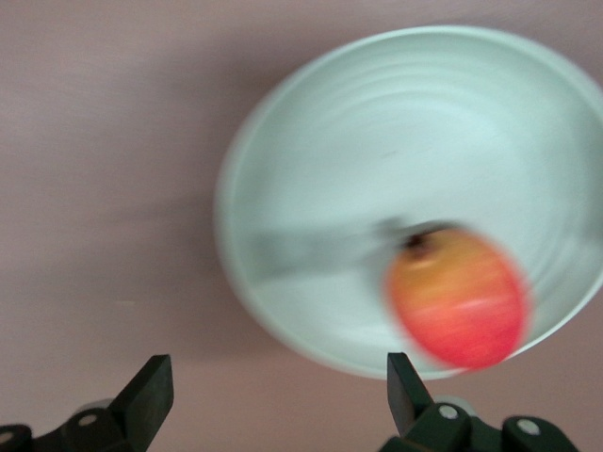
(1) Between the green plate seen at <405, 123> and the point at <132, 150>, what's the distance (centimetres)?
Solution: around 17.3 cm
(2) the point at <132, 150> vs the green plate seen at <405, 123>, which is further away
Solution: the point at <132, 150>
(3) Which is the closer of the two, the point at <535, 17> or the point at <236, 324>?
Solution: the point at <535, 17>
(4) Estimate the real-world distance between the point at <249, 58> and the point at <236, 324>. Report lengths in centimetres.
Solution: around 19.9 cm
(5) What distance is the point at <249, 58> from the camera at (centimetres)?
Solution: around 20.3 cm
